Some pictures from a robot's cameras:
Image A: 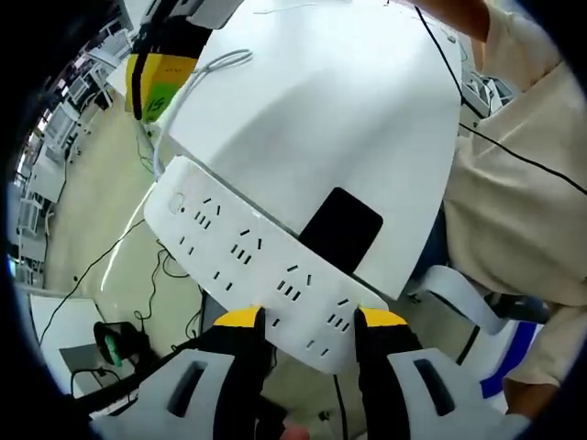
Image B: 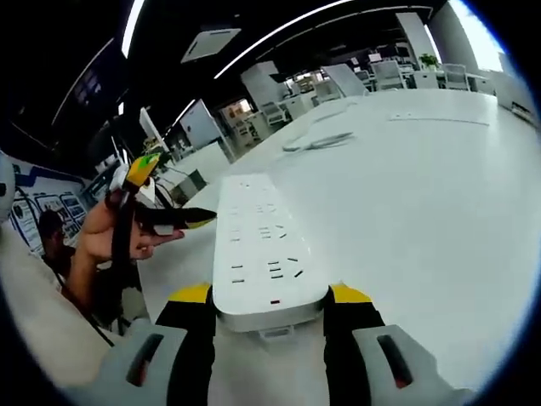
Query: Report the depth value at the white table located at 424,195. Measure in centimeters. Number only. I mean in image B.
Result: 13.8
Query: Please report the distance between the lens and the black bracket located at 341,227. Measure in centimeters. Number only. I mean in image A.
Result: 14.7
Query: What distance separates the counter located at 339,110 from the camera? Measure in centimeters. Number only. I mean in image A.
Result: 18.0
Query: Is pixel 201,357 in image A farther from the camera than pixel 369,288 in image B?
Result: No.
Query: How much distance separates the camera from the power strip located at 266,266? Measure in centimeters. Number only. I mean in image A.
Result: 12.7
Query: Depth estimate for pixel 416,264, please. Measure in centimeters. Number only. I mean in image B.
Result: 9.6
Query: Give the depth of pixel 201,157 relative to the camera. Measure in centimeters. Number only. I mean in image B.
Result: 181.6
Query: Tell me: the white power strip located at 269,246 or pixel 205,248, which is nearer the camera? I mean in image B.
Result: white power strip located at 269,246
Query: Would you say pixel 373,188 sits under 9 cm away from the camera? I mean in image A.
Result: No.
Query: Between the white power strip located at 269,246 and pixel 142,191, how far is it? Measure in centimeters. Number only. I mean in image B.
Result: 23.9
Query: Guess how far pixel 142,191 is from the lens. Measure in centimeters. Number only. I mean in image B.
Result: 23.8
